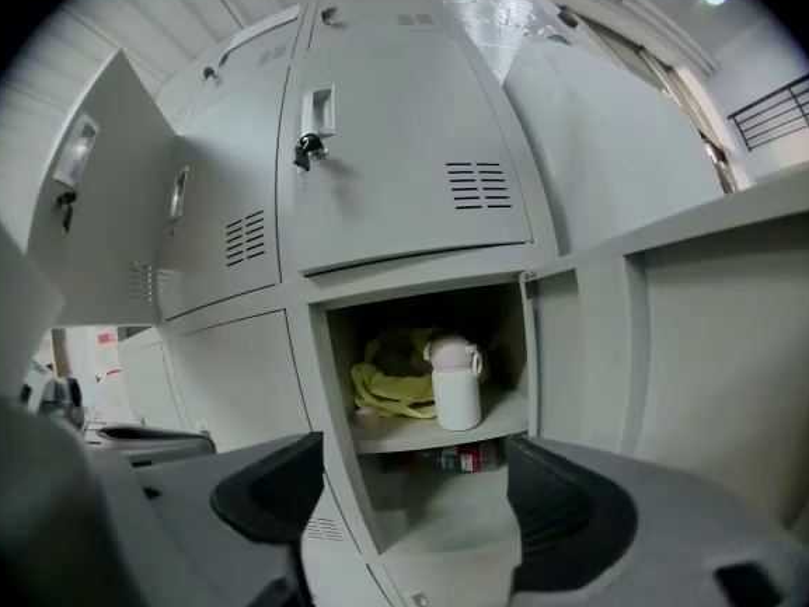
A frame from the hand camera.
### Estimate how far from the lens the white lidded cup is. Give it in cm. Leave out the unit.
28.9

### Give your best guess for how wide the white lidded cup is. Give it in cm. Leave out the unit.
7.1

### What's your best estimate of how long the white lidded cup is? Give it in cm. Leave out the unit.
14.3

